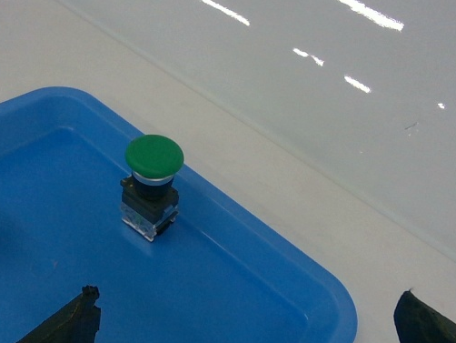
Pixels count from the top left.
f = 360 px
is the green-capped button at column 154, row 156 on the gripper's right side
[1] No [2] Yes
[1]
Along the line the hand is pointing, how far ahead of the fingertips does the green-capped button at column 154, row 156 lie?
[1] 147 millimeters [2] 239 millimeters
[1]
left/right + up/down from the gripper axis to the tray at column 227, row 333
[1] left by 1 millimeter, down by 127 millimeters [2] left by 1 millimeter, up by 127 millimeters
[1]
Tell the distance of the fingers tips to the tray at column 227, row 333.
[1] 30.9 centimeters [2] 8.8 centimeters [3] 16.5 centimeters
[3]
